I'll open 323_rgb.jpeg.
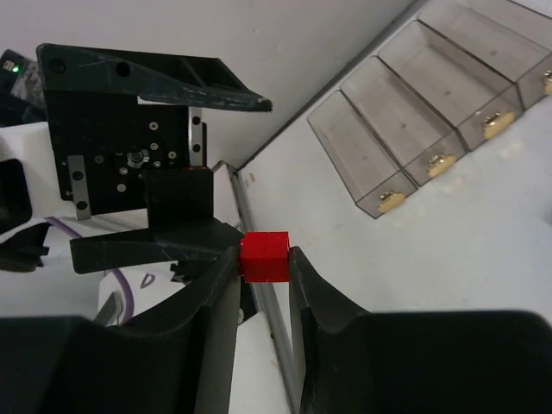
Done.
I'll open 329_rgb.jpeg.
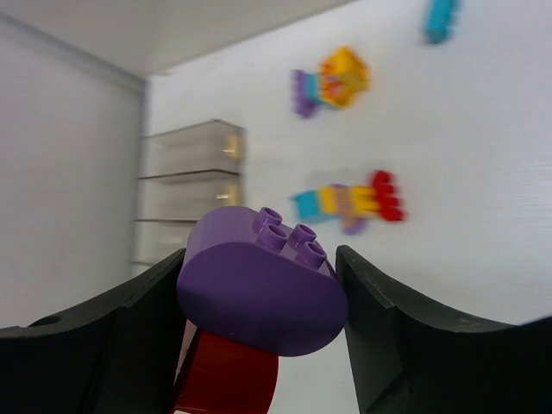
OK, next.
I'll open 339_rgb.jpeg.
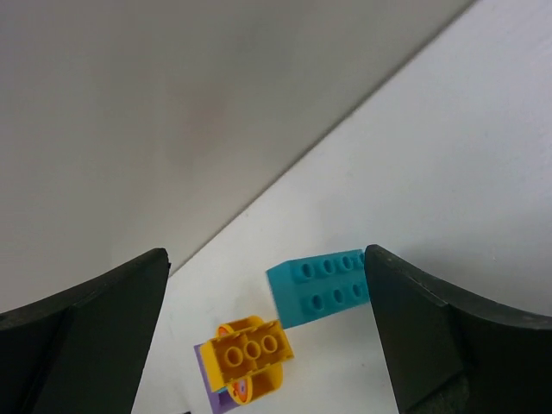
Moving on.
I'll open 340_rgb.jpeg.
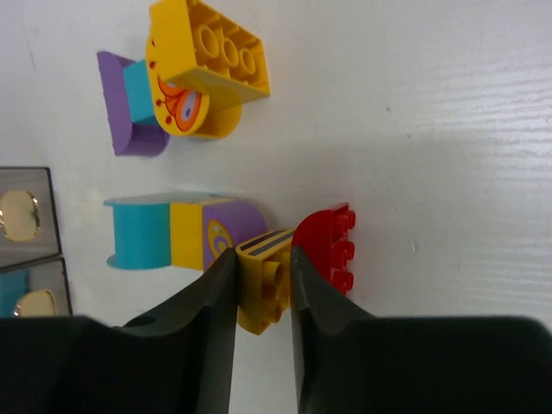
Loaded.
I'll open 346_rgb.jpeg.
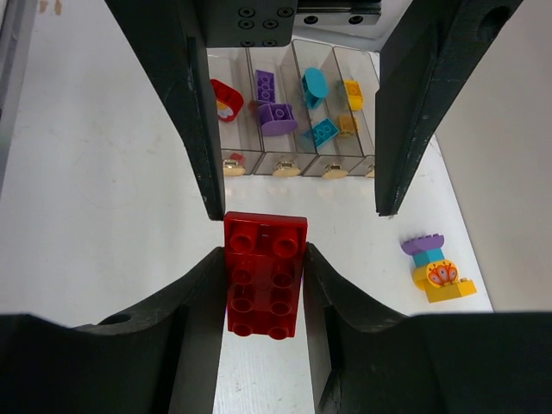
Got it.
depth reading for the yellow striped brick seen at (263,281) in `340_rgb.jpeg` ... 13 cm
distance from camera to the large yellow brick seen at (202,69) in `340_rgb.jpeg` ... 14 cm
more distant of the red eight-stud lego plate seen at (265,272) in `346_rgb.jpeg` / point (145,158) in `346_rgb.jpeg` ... point (145,158) in `346_rgb.jpeg`
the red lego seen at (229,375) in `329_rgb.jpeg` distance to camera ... 11 cm
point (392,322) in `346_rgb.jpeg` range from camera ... 7 cm
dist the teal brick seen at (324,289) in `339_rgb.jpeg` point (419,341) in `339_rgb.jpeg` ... 8 cm
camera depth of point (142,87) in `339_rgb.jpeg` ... 15 cm
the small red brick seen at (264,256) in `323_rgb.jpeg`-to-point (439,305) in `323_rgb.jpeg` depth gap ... 28 cm
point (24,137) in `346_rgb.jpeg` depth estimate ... 42 cm
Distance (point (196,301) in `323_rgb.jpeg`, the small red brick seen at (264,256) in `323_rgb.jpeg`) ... 6 cm
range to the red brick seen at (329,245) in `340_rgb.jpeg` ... 15 cm
